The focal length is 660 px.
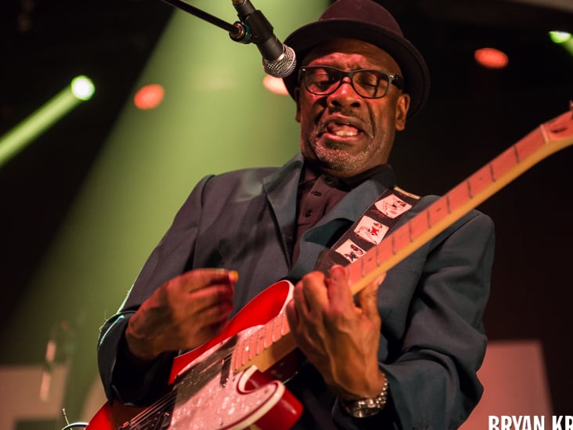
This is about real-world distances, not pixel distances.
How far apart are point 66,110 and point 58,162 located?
1.32 ft

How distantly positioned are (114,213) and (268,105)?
123 cm

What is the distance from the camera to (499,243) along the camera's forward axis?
12.4 feet

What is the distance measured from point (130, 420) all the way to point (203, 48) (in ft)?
10.5

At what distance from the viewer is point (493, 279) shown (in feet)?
12.1

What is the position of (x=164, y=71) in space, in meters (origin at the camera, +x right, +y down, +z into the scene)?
(-0.85, -1.00, 4.60)

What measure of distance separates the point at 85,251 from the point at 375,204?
8.56 ft

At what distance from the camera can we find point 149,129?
14.7 feet

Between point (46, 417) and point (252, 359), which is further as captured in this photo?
point (46, 417)

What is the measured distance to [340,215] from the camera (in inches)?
82.0

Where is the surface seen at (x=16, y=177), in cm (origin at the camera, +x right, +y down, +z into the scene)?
(-196, -27, 480)

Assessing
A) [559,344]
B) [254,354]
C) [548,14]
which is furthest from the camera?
[548,14]

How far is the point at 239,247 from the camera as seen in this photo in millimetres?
2195

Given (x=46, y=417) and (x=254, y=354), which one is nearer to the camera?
(x=254, y=354)

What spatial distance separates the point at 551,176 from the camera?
387cm

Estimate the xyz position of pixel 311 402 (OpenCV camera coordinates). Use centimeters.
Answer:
(7, 50, 174)

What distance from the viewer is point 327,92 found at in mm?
2453

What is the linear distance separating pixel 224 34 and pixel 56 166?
60.3 inches

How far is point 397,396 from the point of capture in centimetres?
156

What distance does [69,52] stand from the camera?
487cm

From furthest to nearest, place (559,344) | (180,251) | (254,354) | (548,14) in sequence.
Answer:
(548,14) → (559,344) → (180,251) → (254,354)

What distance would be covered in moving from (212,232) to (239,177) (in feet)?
0.99
